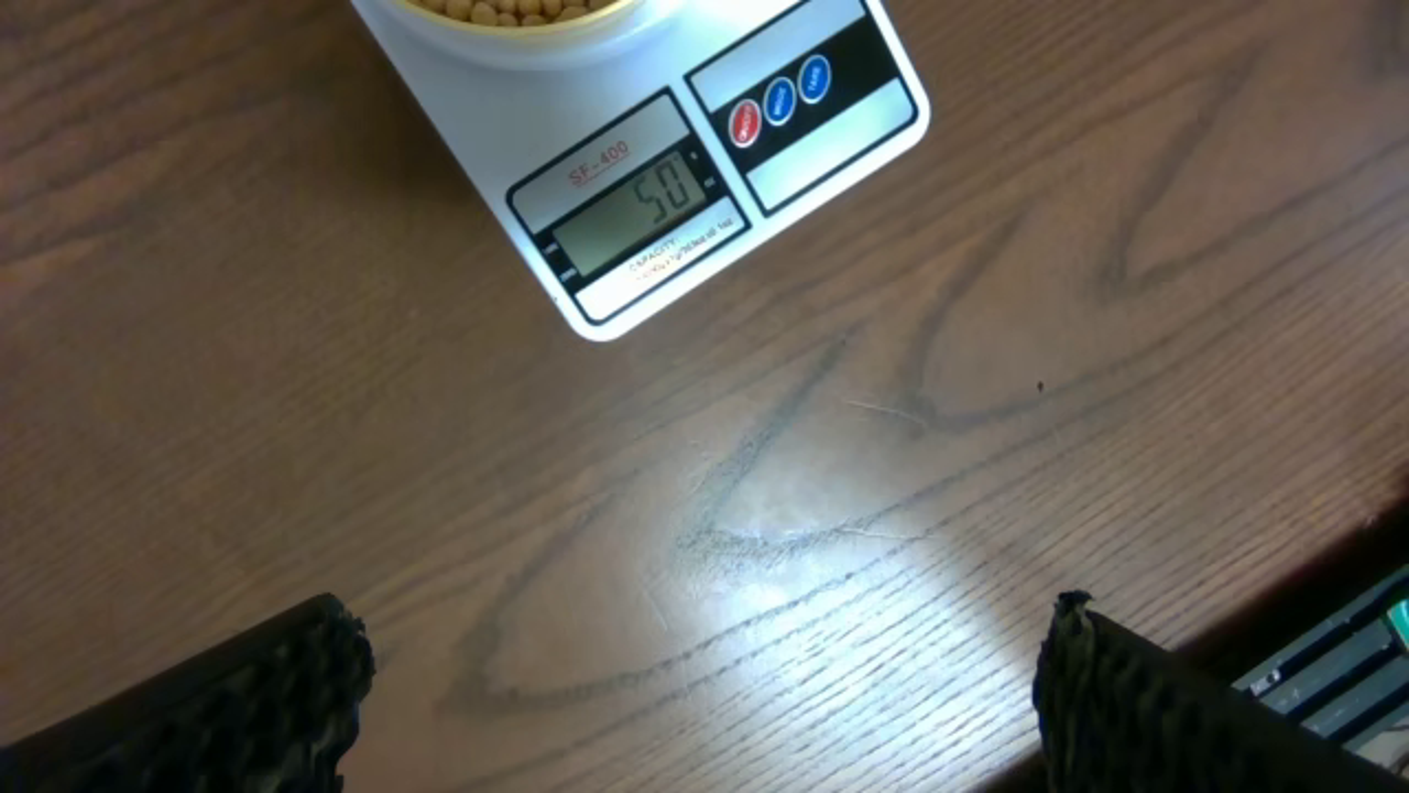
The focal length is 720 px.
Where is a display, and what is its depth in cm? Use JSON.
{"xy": [639, 210], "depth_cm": 24.8}
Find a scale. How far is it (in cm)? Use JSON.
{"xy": [648, 161], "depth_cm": 24.5}
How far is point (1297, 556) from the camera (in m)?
0.30
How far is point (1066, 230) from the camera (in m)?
0.28
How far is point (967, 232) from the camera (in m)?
0.28
